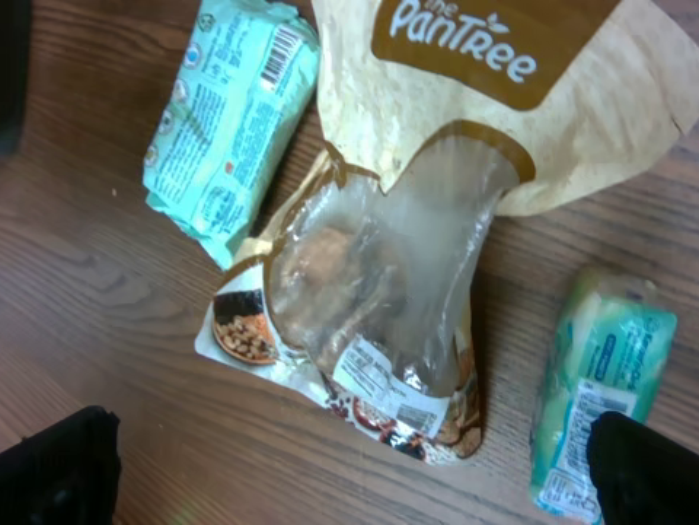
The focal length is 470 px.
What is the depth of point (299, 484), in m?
0.27
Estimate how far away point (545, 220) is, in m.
0.19
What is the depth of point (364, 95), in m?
0.18
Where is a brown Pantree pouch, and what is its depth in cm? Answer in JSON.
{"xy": [503, 104], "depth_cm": 13.6}
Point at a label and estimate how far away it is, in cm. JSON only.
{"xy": [503, 45], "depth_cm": 14.1}
